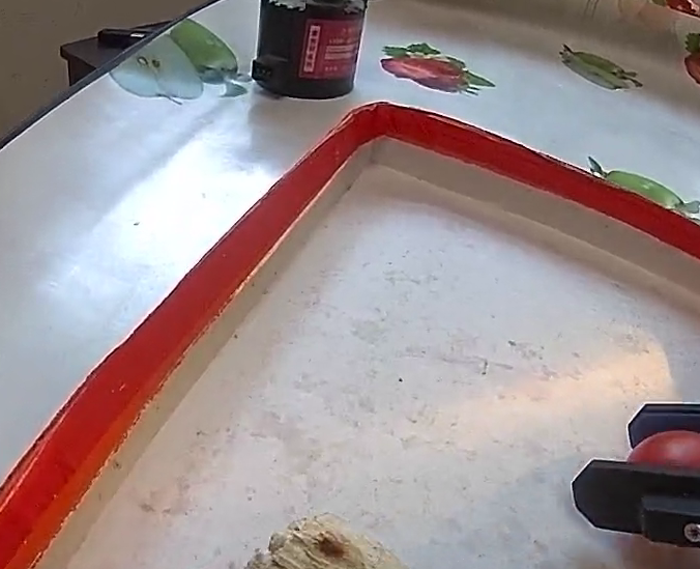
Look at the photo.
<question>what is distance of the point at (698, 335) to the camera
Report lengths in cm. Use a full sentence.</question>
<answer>The z-distance from the camera to the point at (698, 335) is 24.2 cm.</answer>
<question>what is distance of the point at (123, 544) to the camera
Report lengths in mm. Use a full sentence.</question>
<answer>In camera coordinates, the point at (123, 544) has a depth of 137 mm.</answer>
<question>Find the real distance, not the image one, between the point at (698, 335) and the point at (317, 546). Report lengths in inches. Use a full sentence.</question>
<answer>Going straight from the point at (698, 335) to the point at (317, 546) covers 8.1 in.</answer>
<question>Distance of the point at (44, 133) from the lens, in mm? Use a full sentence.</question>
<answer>Looking through the camera, the point at (44, 133) is about 245 mm away.</answer>
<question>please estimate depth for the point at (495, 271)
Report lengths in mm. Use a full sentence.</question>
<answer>The point at (495, 271) sits 243 mm from the camera.</answer>
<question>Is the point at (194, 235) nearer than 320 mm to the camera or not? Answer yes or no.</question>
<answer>Yes.</answer>
